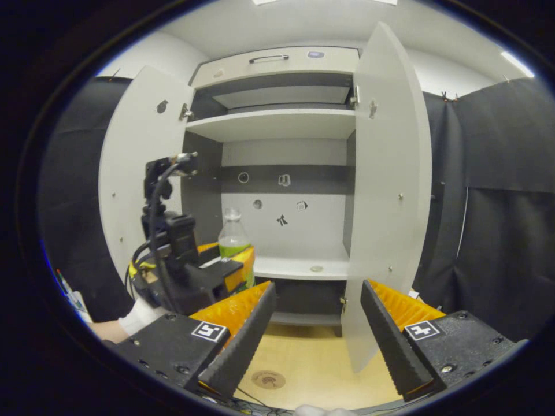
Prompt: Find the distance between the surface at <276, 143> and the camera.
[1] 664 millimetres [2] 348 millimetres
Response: 1

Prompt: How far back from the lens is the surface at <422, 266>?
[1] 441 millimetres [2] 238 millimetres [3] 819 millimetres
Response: 3

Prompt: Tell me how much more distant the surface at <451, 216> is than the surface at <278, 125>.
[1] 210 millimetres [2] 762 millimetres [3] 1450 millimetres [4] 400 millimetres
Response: 1

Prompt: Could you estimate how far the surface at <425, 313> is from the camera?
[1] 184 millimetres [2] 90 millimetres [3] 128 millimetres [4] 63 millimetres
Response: 4

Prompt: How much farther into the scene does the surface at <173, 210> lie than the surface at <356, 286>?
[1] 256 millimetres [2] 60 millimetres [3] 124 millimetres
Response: 3

